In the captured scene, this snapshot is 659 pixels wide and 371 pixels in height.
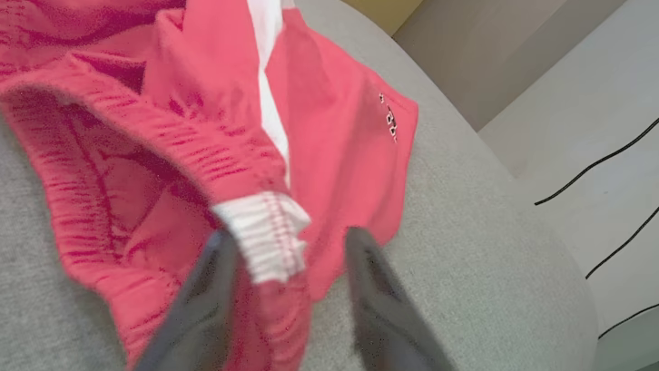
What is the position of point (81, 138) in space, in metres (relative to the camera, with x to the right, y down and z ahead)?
(-0.080, -0.015, 0.136)

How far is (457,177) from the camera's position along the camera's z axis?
0.406 meters

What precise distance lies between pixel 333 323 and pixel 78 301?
0.103m

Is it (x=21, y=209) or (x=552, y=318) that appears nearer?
(x=21, y=209)

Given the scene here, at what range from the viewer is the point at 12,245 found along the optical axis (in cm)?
11.1

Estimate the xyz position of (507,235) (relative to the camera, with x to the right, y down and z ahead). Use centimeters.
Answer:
(15.4, 4.4, 39.9)

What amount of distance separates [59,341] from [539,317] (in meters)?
0.322

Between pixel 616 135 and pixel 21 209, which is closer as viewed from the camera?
pixel 21 209

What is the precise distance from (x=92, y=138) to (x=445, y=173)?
0.309 m

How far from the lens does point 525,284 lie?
0.355 meters

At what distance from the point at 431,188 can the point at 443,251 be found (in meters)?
0.063

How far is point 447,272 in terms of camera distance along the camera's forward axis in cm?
28.6

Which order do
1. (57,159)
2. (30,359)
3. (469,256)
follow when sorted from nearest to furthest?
(30,359)
(57,159)
(469,256)

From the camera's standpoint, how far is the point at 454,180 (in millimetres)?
396

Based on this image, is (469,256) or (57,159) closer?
(57,159)

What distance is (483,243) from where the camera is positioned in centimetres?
35.4

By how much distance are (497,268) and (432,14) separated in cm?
62.9

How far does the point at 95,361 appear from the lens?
4.36 inches

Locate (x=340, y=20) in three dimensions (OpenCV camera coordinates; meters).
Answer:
(0.011, -0.182, 0.501)

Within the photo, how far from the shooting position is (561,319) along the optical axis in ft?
1.176

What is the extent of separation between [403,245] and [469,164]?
220mm

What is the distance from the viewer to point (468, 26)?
2.666 feet

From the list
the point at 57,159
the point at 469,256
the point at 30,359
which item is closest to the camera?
the point at 30,359
